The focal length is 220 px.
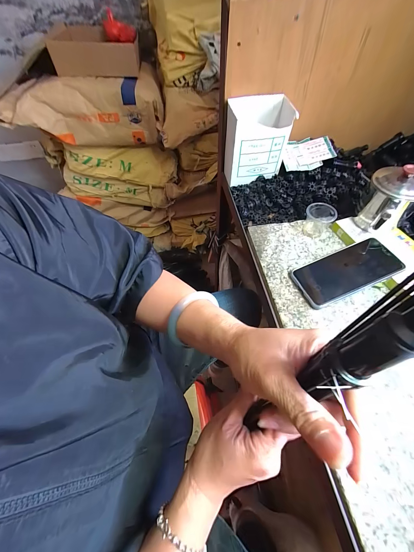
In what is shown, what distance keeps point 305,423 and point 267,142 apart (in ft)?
1.605

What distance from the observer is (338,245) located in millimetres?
418

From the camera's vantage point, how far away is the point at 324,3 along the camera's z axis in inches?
13.74

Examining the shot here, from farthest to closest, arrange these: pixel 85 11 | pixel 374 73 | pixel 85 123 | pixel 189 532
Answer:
pixel 85 11
pixel 85 123
pixel 374 73
pixel 189 532

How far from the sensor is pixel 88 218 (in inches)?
9.98

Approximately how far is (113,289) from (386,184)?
449mm

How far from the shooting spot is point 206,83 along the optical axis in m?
0.761

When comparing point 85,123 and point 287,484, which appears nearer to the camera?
point 287,484

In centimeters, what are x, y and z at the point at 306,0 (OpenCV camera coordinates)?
(15.2, -42.4, 34.5)

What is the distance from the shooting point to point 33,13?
35.58 inches

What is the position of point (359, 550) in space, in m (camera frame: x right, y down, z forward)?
(0.142, 0.255, 0.209)

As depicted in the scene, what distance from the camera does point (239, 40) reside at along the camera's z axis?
0.368 metres

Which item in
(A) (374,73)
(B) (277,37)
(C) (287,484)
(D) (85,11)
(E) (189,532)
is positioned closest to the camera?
(E) (189,532)

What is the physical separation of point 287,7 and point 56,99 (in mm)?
773

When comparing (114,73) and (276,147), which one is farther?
(114,73)

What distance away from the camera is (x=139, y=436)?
243 mm

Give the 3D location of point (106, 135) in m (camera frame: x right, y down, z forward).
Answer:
(-0.381, -0.531, 0.849)

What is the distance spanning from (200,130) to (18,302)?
2.950 ft

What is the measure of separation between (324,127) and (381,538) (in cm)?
70.9

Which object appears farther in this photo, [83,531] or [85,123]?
[85,123]

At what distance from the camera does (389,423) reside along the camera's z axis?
0.846 feet

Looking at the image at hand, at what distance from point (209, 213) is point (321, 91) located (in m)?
0.838

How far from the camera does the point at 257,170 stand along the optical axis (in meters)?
0.506
